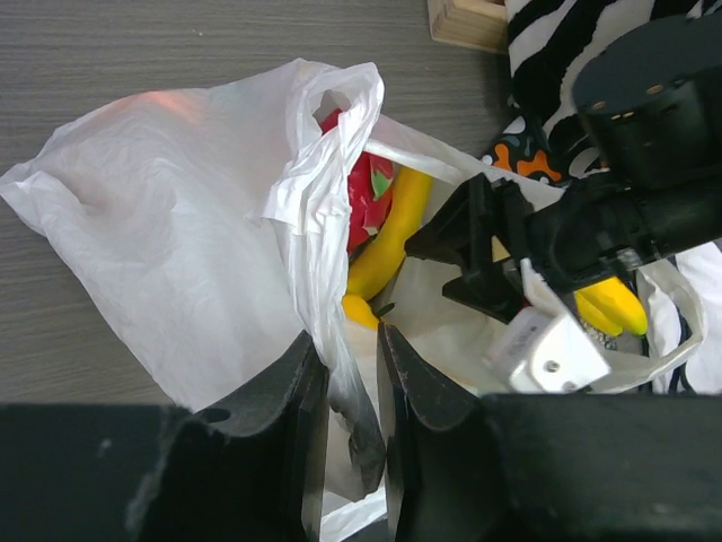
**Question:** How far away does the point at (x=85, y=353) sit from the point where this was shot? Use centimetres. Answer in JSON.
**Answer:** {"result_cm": 33.7}

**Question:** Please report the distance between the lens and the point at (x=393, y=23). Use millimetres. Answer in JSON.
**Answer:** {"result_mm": 493}

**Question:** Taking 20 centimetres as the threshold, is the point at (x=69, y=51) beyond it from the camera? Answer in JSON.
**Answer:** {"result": true}

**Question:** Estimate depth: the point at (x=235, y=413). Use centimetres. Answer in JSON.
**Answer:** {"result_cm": 7.5}

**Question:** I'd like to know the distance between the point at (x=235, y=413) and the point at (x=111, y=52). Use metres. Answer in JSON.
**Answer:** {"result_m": 0.433}

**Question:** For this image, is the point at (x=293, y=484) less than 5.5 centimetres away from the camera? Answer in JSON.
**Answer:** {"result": false}

